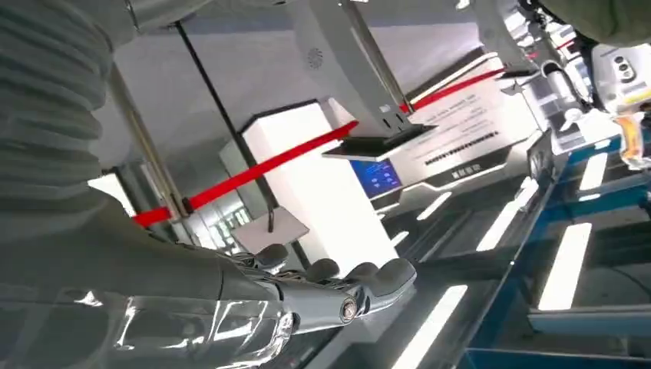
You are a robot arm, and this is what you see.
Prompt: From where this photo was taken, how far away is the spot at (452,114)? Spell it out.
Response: five hundred ninety-six centimetres

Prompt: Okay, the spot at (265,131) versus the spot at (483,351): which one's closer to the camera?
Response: the spot at (483,351)

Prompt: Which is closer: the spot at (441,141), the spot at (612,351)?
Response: the spot at (612,351)

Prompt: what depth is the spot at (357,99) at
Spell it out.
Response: one hundred forty centimetres

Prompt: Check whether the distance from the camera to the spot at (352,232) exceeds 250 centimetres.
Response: yes

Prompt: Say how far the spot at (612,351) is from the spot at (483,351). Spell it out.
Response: seventy-one centimetres

